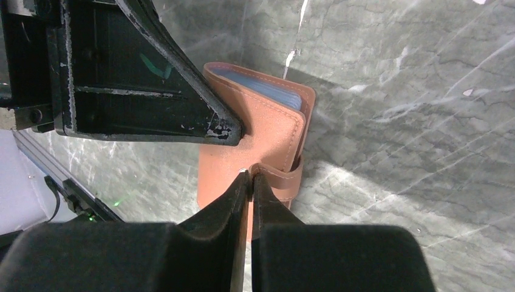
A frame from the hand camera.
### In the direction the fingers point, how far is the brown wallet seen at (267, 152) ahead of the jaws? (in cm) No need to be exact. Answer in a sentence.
Measured along the approach axis, the fingertips are short of the brown wallet seen at (267, 152) by 1 cm.

